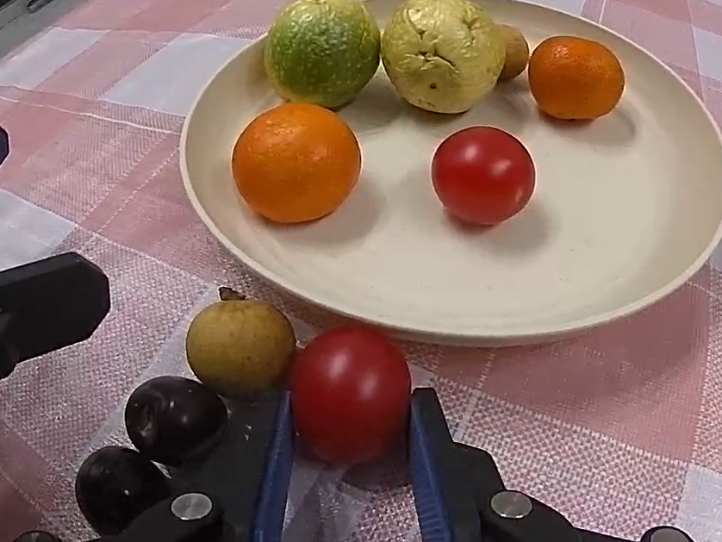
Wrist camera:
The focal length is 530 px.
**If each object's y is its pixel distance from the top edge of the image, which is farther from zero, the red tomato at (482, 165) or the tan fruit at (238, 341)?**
the tan fruit

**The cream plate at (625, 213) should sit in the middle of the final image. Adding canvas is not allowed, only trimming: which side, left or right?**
left

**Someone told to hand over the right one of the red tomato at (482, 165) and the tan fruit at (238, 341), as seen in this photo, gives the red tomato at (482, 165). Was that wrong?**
no

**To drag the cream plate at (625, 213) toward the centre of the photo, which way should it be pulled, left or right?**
left

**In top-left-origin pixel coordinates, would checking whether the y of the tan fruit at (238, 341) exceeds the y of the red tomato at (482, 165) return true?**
yes

